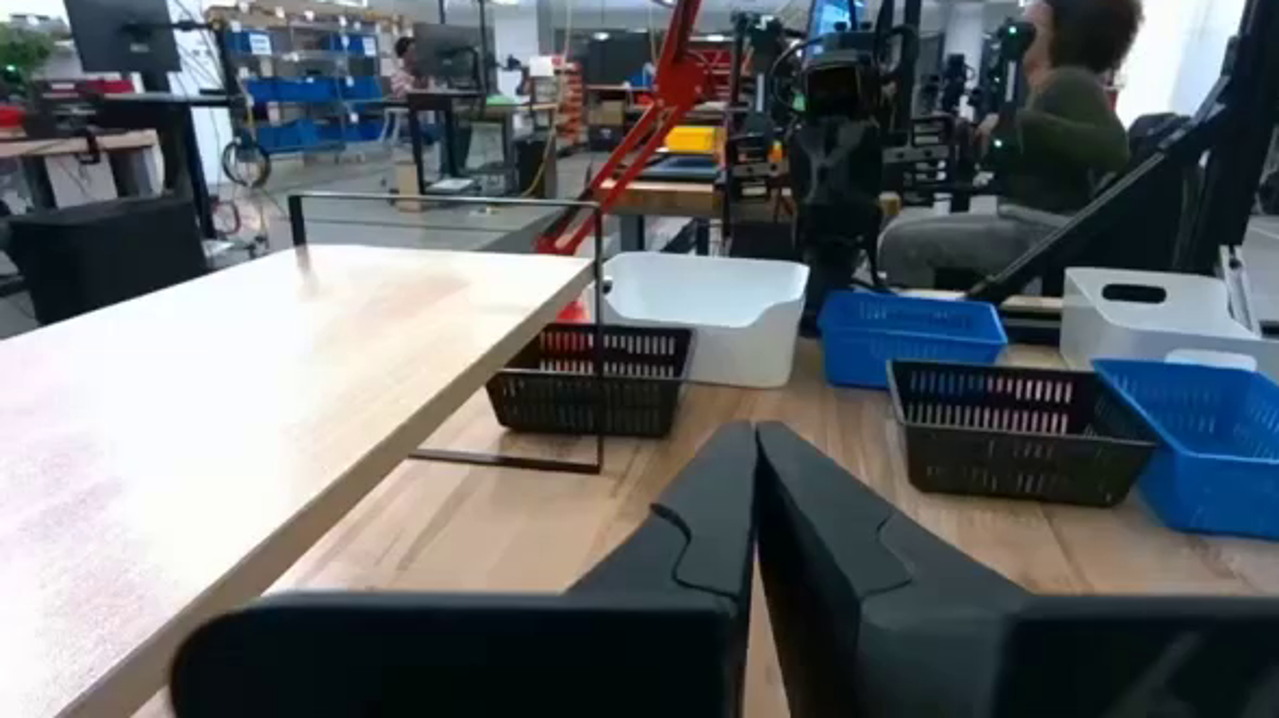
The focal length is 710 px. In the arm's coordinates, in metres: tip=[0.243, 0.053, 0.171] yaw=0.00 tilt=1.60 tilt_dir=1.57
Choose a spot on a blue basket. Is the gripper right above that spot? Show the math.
Blue basket: at (1262, 471)
Going straight down, the gripper lands: below the picture
Offset right in the picture ≈ 0.307 m
Offset up in the picture ≈ 0.249 m
Picture right, in the arm's axes = (cos(yaw), sin(yaw)) = (cos(0.00), sin(0.00)) = (1.000, 0.000)
Picture up, in the arm's axes = (-sin(yaw), cos(yaw)) = (0.000, 1.000)
Move = offset right × picture right + offset up × picture up = 0.307 × (1.000, 0.000) + 0.249 × (0.000, 1.000) = (0.307, 0.249) m
New position = tip + move = (0.243, 0.053) + (0.307, 0.249) = (0.550, 0.302) m
Length of the move = √(0.307² + 0.249²) = 0.395 m
Lined up (within 0.02 m)? 0.395 ≥ 0.02, so no
